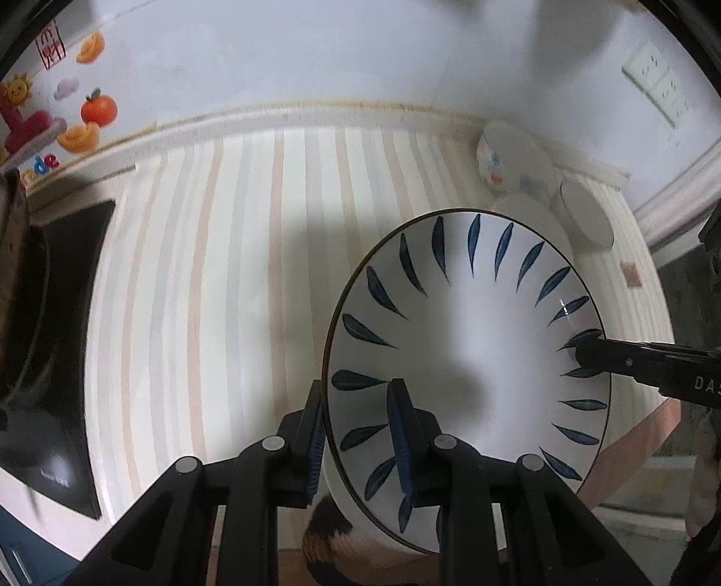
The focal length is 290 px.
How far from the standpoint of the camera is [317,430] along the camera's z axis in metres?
0.084

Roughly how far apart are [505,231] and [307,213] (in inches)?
8.14

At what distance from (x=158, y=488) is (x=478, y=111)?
1.592 ft

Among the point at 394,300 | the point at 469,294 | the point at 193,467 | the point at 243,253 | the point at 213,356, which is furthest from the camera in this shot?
the point at 243,253

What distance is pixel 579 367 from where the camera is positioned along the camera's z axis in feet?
0.462

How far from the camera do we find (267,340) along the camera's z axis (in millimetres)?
245

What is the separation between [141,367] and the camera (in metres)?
0.214

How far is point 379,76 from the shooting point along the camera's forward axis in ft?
0.940

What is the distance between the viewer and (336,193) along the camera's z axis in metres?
0.315

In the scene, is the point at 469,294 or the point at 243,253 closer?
the point at 469,294

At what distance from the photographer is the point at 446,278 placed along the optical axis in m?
0.156

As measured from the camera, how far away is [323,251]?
28.5cm

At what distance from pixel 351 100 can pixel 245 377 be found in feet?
1.144

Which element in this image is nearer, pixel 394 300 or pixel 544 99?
pixel 394 300

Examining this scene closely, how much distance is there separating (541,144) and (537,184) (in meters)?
0.169

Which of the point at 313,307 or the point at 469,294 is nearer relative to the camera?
the point at 469,294

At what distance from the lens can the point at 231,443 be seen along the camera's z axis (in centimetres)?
20.7

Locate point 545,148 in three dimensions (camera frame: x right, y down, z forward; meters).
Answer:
(0.328, -0.261, 0.393)

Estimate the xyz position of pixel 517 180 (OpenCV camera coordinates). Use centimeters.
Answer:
(19.9, -14.5, 31.1)

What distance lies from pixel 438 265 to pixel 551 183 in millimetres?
305

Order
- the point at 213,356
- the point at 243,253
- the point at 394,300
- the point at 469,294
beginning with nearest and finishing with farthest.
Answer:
the point at 394,300, the point at 469,294, the point at 213,356, the point at 243,253

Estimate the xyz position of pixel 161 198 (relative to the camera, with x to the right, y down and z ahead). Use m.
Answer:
(-0.243, -0.121, 0.283)

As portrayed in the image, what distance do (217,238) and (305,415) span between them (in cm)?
24.8
